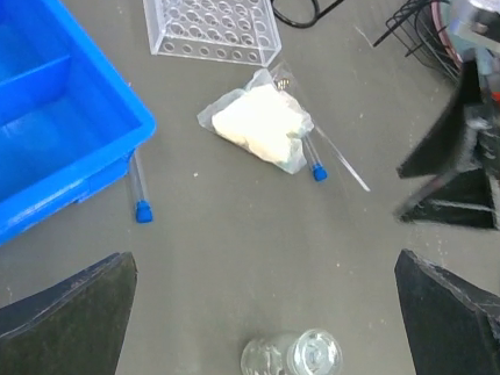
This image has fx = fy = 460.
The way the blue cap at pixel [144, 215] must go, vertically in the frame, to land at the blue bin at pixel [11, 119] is up.
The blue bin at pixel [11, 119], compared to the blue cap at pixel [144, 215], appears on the left side in the image.
